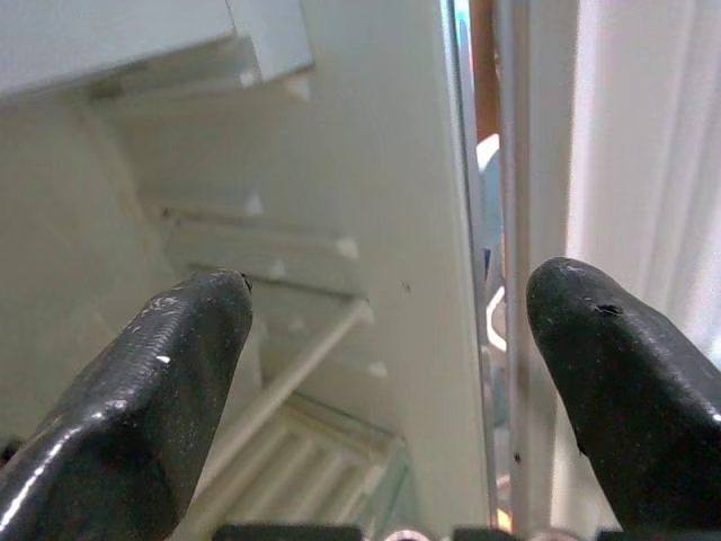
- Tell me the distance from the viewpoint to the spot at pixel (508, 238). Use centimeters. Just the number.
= 28.1
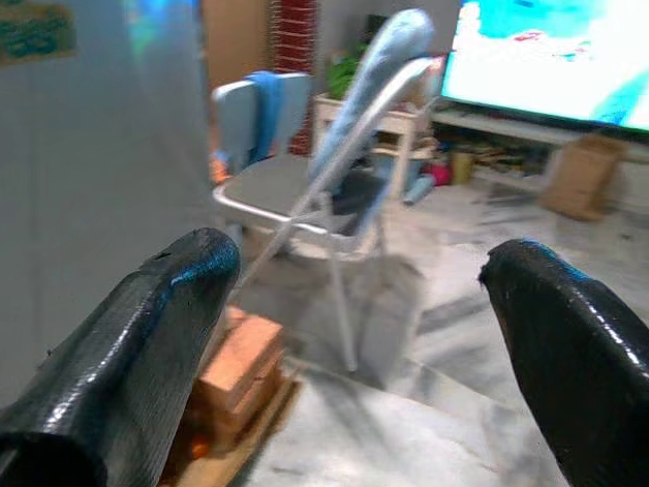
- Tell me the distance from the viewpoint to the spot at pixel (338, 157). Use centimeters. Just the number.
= 83.6
